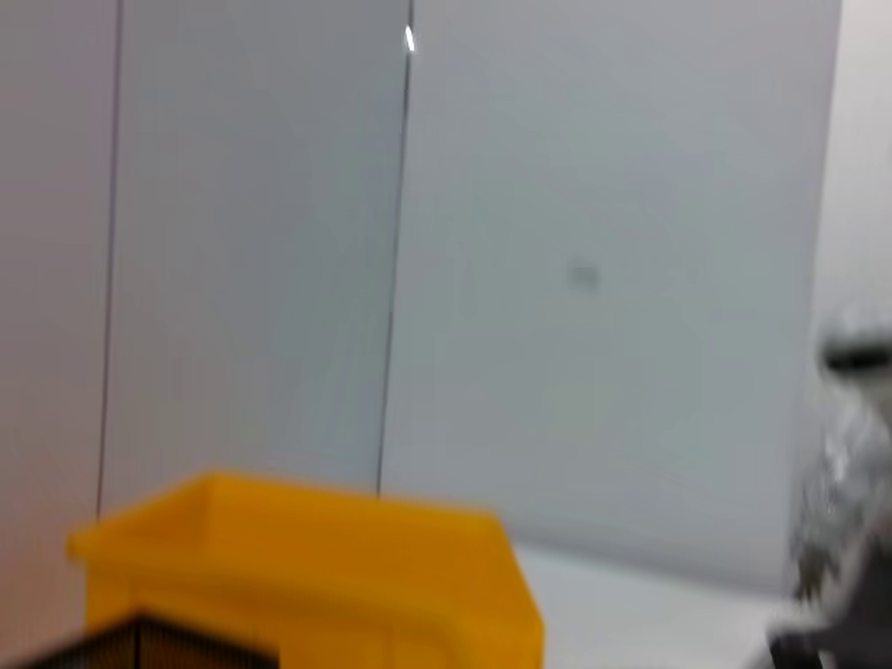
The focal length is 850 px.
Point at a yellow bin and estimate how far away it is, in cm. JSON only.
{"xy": [329, 579], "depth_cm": 37.8}
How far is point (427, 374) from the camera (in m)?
0.884
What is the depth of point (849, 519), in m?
1.792
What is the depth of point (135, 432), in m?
0.548
